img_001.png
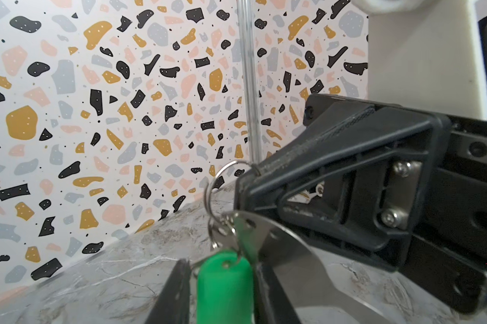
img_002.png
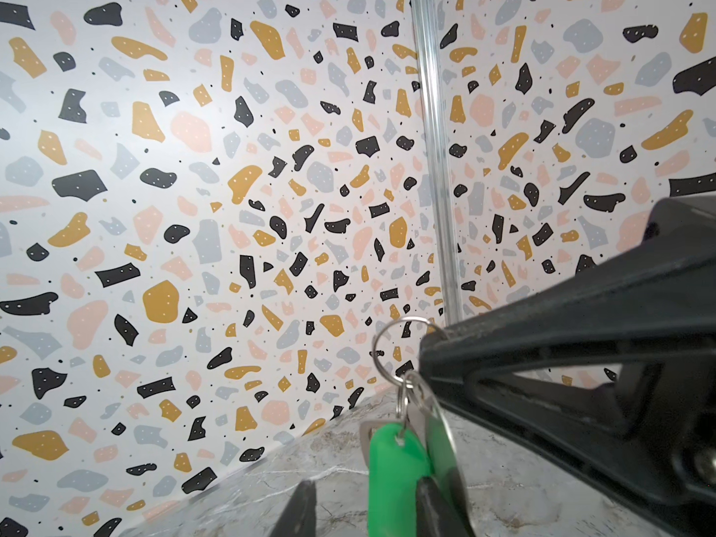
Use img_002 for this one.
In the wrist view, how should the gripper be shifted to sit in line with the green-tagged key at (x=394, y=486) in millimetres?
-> right by 9 mm, up by 3 mm
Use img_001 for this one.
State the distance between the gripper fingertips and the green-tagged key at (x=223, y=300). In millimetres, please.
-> 8 mm
